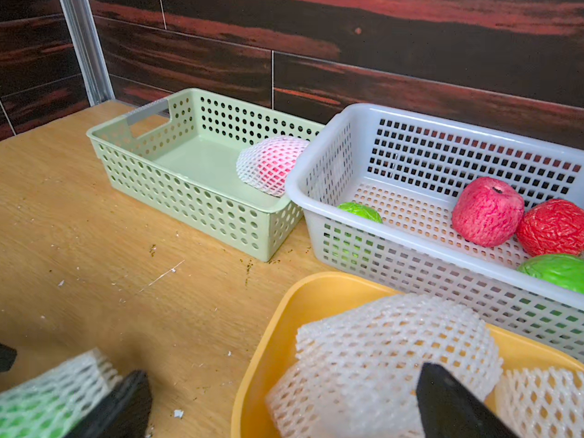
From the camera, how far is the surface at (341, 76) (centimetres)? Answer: about 46.7 cm
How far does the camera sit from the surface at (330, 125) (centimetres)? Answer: about 40.2 cm
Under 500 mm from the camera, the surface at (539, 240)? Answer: yes
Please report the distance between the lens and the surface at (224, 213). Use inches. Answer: about 13.6 in
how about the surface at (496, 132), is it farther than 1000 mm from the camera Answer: no
